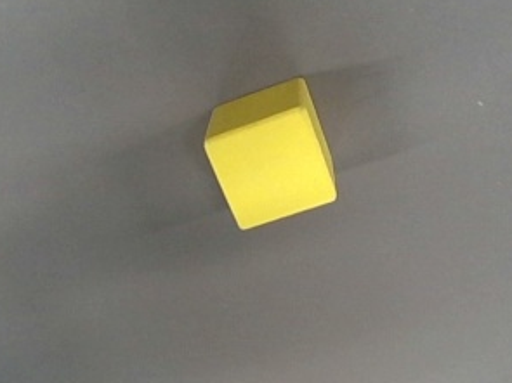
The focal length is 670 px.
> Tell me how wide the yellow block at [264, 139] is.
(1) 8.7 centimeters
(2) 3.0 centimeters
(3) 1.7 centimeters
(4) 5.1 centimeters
(4) 5.1 centimeters
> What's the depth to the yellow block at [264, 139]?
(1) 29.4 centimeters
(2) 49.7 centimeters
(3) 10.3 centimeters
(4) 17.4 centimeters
(1) 29.4 centimeters
